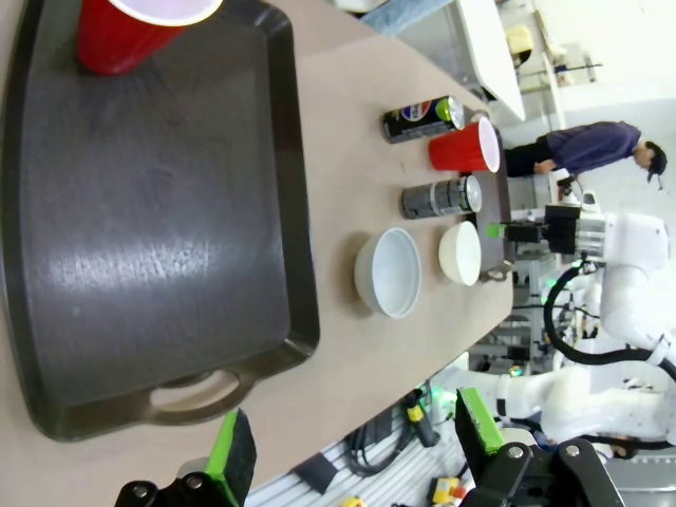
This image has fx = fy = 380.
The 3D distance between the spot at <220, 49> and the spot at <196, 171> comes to 13 cm.
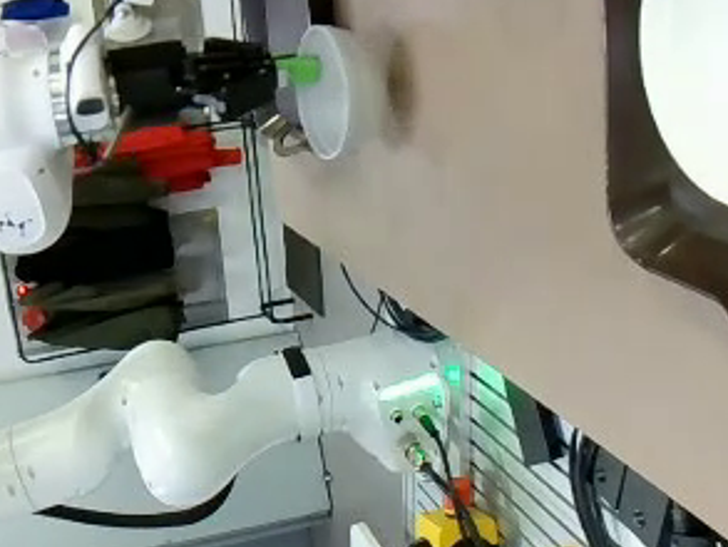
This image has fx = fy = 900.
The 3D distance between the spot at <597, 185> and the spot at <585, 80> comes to 6 cm.
